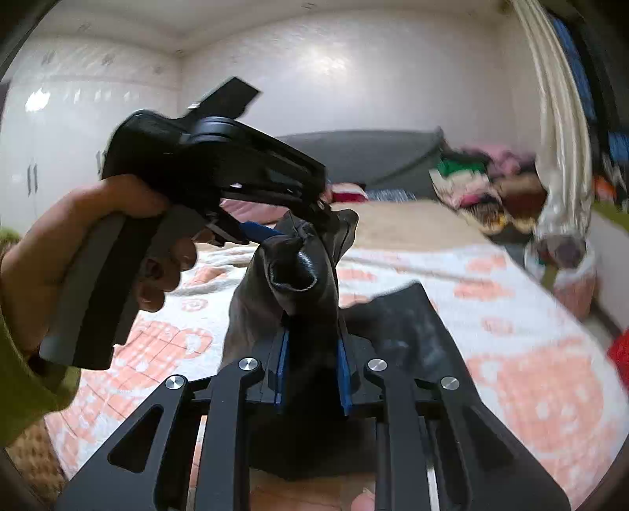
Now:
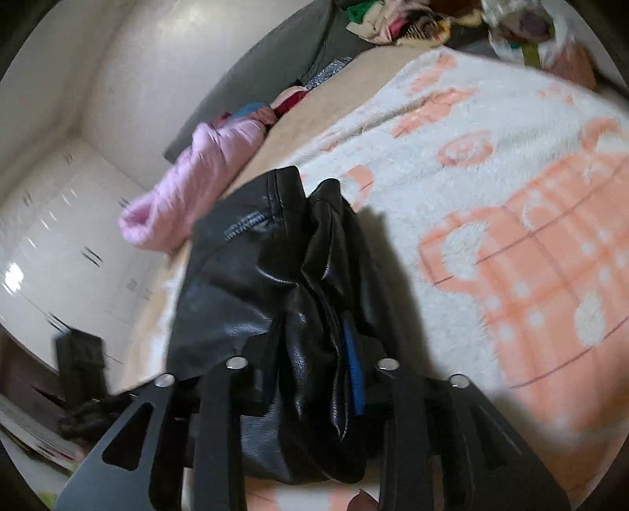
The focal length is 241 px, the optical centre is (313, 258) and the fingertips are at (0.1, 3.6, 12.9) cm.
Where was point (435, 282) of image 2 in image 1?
[475, 379]
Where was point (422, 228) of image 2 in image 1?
[468, 353]
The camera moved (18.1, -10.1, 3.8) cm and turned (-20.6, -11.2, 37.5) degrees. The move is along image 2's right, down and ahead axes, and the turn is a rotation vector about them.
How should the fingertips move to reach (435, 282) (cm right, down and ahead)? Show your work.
Same point in image 1: (475, 379)
Lens distortion: large, but it mostly cancels out here
Corrected for the turn = (475, 379) rotated by (20.6, 11.2, -37.5) degrees = (566, 148)
Disparity in y = 148 − 282 = -134 px
Pixels from centre = 148 − 258 = -110 px
Depth = (focal length × move down − pixels from centre × move ahead) ÷ disparity = (241 × (-10.1) − (-110) × 3.8) ÷ (-134) = (-2434.1 − (-418)) ÷ (-134) = -2016.1 ÷ (-134) = 15.0 cm
Right of the camera ≈ 8.4 cm
Down from the camera ≈ 1.6 cm
From the fingertips = (right, down, depth) − fingertips = (8.4, 1.6, 15.0) − (0.1, 3.6, 12.9) = (8.3, -2.0, 2.1) cm
Between the fingers? no
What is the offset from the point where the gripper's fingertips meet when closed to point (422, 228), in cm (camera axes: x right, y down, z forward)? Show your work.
Same point in image 1: (468, 353)
Lens distortion: too large to triangulate
Estimated depth ≈ 17.7 cm
Right of the camera ≈ 8.6 cm
Down from the camera ≈ -2.4 cm
From the fingertips = (right, down, depth) − fingertips = (8.6, -2.4, 17.7) − (0.1, 3.6, 12.9) = (8.5, -6.0, 4.8) cm
Between the fingers? no
